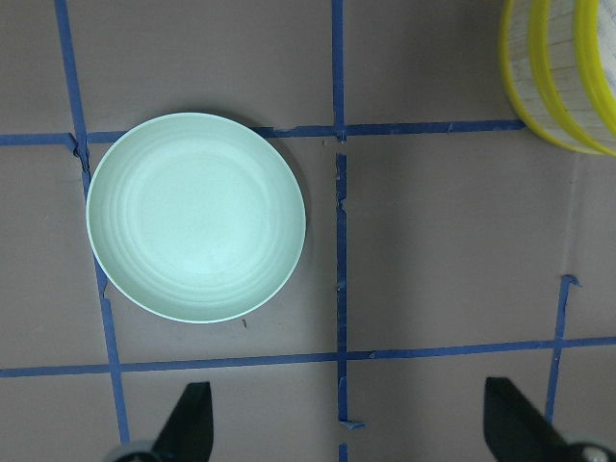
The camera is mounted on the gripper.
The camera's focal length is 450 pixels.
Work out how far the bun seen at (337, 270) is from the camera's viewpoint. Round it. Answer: No bun visible
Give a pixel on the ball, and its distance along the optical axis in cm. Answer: No ball in view
